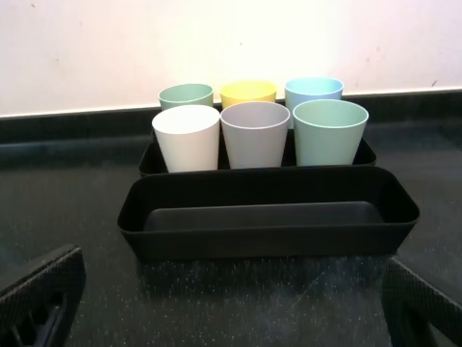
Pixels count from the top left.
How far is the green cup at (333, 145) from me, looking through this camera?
approx. 31 cm

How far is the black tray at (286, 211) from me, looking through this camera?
approx. 33 cm

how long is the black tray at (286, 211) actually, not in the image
approx. 26 cm

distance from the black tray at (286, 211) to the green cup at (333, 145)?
approx. 8 cm

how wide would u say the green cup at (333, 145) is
approx. 7 cm

